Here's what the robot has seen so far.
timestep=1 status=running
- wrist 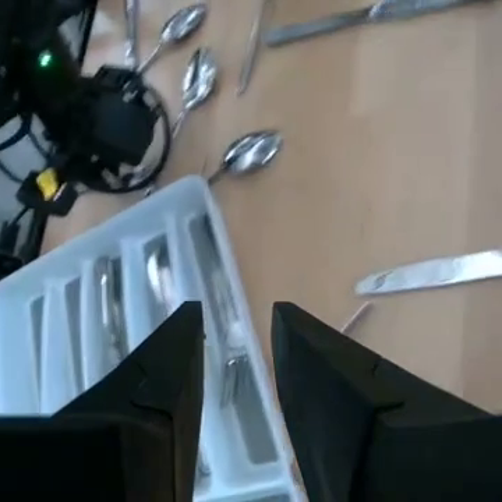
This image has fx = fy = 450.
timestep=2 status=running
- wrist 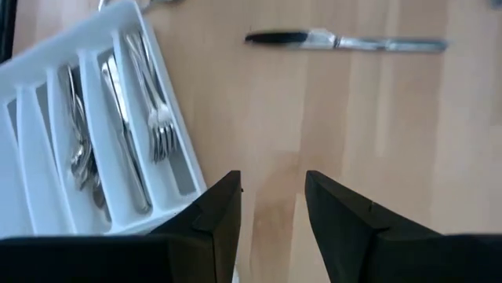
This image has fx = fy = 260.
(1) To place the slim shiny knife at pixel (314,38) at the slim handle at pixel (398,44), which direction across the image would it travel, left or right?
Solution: right
